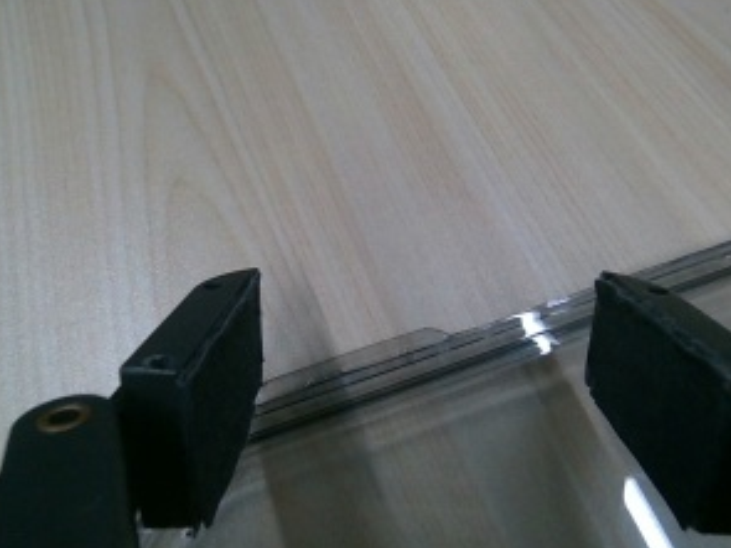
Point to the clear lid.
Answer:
(541, 462)

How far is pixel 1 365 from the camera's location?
11.9 cm

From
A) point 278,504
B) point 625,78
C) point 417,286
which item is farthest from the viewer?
point 625,78

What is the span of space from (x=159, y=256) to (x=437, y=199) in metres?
0.07

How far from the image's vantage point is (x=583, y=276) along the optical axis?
4.87 inches

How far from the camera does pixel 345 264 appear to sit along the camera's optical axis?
12.8 centimetres

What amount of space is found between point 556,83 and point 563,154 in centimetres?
2.6

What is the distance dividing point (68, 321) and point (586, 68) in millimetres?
153

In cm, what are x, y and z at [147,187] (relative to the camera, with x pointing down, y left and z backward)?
(-2.3, 5.7, -14.0)

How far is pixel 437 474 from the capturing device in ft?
0.34

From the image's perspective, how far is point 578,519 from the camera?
100mm

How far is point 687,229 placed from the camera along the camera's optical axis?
0.13 m

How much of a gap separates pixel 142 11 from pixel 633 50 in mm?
153

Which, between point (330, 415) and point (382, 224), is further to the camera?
point (382, 224)

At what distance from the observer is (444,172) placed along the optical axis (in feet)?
0.46

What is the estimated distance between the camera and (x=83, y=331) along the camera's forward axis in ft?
0.40

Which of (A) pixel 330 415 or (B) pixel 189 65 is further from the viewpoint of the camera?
(B) pixel 189 65

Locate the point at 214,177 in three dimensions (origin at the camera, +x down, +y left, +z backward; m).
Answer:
(-0.025, 0.039, -0.141)
